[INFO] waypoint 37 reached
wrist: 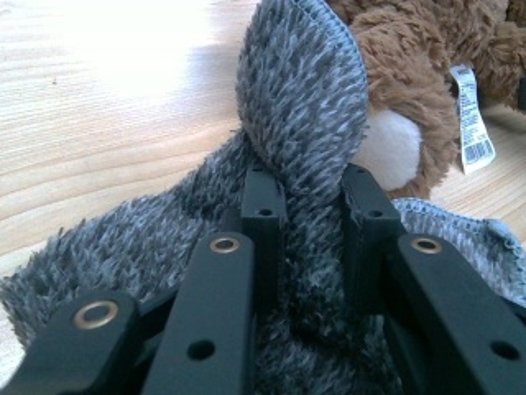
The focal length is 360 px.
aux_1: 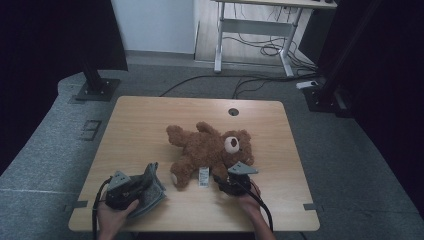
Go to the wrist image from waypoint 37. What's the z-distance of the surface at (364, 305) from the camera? 8.5 cm
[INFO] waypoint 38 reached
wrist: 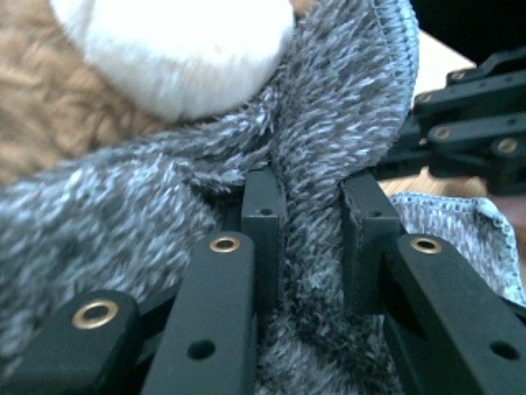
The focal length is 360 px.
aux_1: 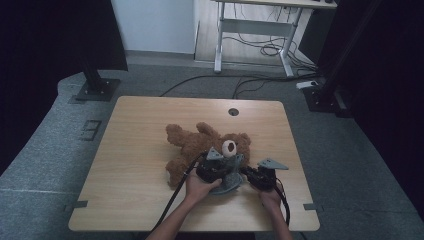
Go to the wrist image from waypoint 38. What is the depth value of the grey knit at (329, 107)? 9.5 cm
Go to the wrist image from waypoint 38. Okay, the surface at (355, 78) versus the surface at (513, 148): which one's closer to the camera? the surface at (355, 78)
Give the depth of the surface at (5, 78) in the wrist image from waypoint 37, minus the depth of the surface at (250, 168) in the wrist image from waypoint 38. 12.5 cm
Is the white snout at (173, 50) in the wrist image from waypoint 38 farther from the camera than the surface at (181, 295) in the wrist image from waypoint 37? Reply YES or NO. YES
